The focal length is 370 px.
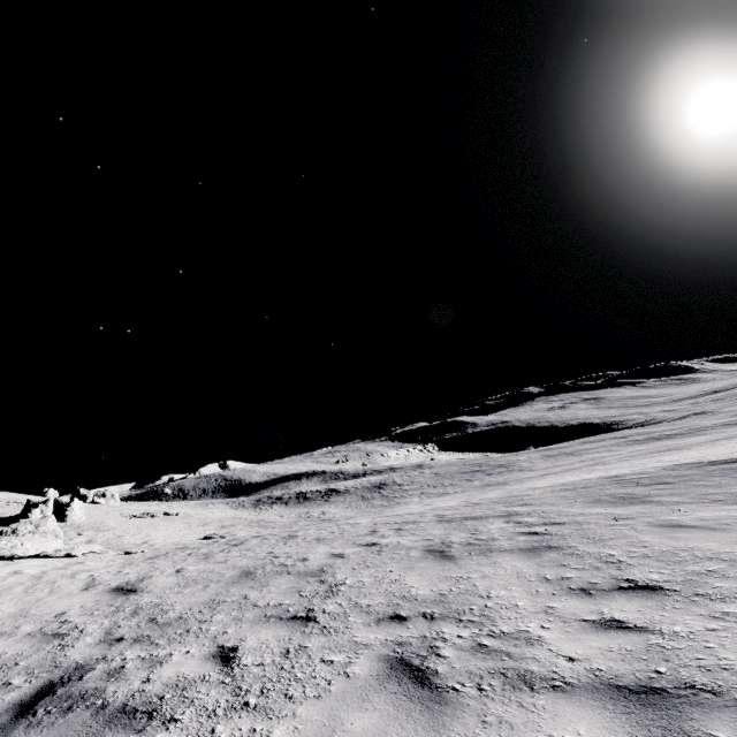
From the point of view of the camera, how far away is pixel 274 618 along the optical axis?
5.11m

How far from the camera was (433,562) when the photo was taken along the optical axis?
6.52 meters

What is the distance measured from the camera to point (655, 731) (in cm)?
210

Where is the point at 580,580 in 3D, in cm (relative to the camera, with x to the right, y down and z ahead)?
(270, 270, 468)

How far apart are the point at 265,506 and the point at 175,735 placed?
63623 mm

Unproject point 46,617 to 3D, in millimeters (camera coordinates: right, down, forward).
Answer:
(-5920, 4585, 6777)

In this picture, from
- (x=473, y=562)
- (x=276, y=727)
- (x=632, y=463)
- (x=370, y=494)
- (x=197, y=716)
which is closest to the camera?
(x=276, y=727)

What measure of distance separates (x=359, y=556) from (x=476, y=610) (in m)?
3.88

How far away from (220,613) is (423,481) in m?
53.7

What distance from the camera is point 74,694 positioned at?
381 centimetres

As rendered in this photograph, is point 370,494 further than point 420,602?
Yes

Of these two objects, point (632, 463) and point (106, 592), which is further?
point (632, 463)

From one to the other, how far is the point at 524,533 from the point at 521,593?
3.13 meters

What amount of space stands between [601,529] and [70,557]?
1711 cm

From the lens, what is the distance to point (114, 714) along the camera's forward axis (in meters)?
3.22

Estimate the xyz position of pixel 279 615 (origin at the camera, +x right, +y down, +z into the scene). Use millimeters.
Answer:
(-1263, 3496, 5215)

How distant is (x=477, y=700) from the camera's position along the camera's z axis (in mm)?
2648

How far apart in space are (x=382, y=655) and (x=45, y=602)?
8.51 metres

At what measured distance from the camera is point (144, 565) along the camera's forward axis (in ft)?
36.6

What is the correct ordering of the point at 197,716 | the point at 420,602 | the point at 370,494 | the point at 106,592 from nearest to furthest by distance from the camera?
the point at 197,716 < the point at 420,602 < the point at 106,592 < the point at 370,494

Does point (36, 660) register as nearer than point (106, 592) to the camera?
Yes

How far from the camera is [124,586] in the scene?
845 centimetres

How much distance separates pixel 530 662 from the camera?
306cm
